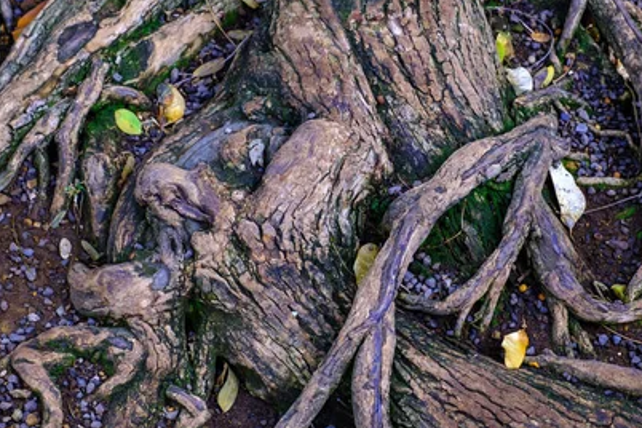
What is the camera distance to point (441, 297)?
374 cm

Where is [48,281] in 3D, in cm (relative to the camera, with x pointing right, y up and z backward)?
(-111, -28, -385)

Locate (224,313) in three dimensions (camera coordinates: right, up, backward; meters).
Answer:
(-0.38, -0.39, -3.65)

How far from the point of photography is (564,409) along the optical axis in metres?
3.36

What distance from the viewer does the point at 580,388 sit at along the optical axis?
3.48 m

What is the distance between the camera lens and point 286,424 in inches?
133

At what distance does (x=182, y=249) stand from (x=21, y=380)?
2.55ft

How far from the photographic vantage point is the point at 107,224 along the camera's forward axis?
13.0ft

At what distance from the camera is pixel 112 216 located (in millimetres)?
3939

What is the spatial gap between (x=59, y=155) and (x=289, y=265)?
46.5 inches

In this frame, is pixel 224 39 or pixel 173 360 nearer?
pixel 173 360

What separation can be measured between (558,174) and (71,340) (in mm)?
2180

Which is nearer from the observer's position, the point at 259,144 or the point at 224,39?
the point at 259,144

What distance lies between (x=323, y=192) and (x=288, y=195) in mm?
149

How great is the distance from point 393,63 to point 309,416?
1557 millimetres

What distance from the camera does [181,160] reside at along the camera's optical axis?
12.6ft

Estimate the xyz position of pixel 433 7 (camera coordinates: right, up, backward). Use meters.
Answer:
(0.50, 0.92, -4.10)

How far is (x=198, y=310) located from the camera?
3.73 m

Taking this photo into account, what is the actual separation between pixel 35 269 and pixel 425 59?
6.12ft

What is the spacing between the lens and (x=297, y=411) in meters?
3.39

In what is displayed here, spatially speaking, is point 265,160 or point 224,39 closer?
point 265,160
